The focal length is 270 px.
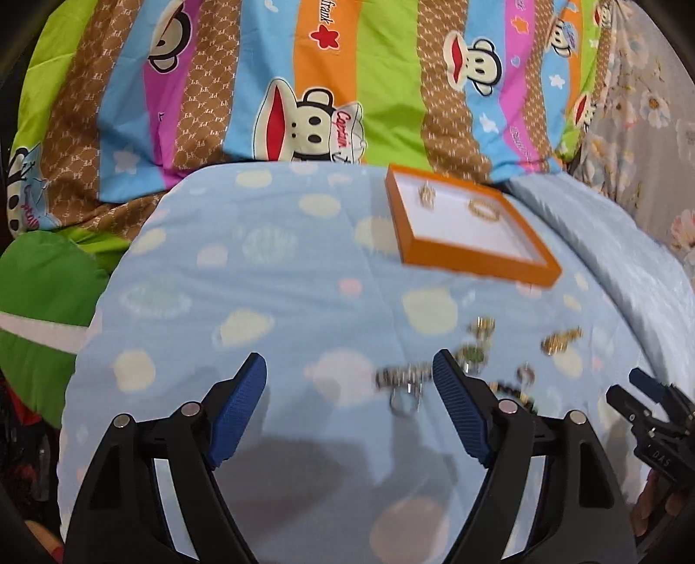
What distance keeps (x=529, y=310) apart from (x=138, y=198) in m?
0.616

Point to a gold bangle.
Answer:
(485, 209)

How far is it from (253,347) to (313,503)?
0.345 feet

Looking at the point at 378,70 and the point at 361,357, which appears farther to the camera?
the point at 378,70

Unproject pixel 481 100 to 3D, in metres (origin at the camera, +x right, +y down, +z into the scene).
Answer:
(0.342, -0.466, 0.501)

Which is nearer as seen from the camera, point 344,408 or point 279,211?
point 344,408

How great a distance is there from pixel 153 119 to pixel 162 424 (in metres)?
0.557

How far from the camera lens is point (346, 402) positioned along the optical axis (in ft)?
0.490

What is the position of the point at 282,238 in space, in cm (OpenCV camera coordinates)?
(-6.2, -4.2, 25.0)

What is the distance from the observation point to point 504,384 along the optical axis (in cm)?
16.6

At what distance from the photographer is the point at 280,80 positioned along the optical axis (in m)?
0.354

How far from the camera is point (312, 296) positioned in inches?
8.08

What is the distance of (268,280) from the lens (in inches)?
8.24

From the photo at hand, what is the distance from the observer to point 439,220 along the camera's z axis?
32.4 cm

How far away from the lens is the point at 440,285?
23.4 centimetres

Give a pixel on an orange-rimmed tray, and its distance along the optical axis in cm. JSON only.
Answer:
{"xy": [474, 260], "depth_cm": 24.0}

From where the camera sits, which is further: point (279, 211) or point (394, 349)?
point (279, 211)

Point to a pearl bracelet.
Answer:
(427, 196)

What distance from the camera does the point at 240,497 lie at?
0.321ft

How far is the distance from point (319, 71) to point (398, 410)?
0.534 meters
